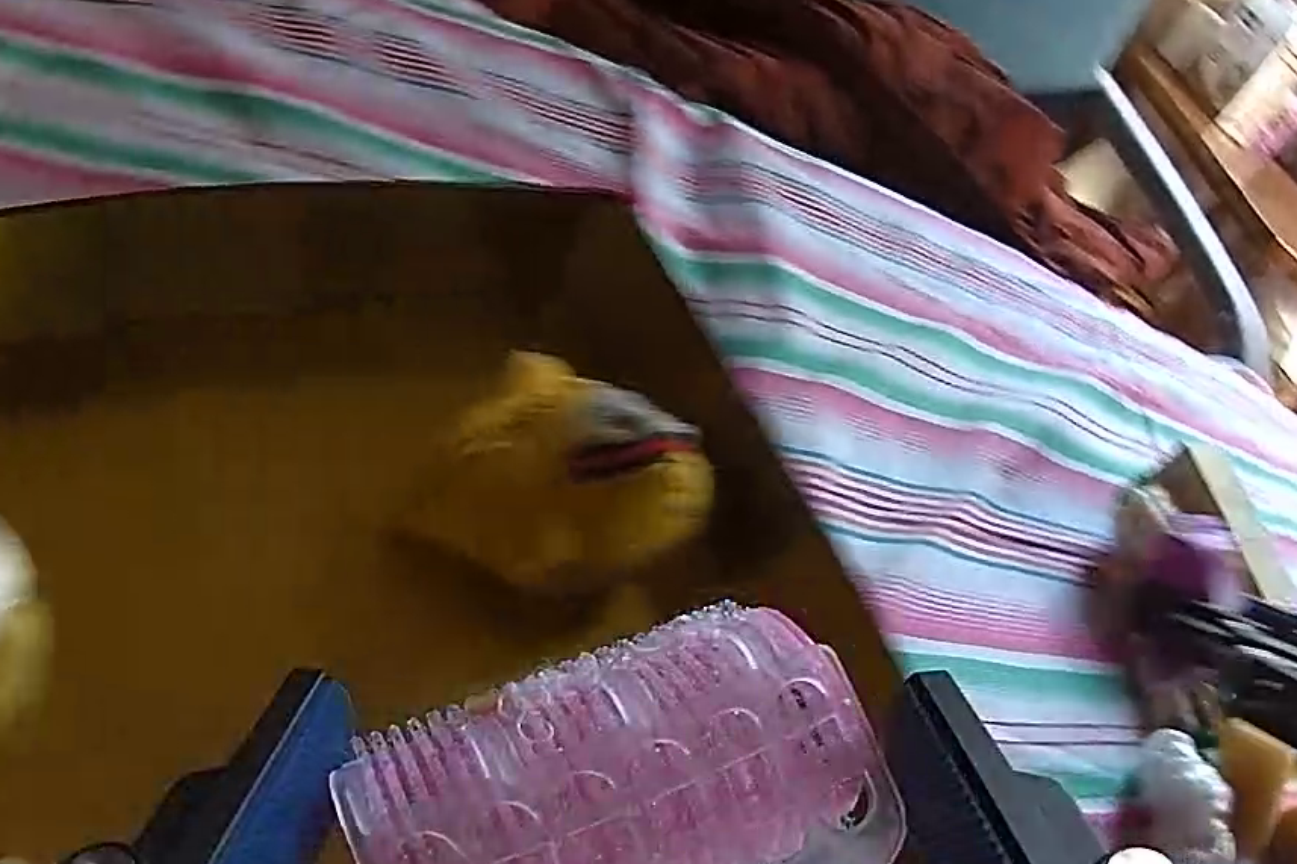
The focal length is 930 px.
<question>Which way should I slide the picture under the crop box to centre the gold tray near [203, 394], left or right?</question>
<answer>Right.</answer>
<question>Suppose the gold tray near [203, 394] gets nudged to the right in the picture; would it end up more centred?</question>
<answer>Yes.</answer>
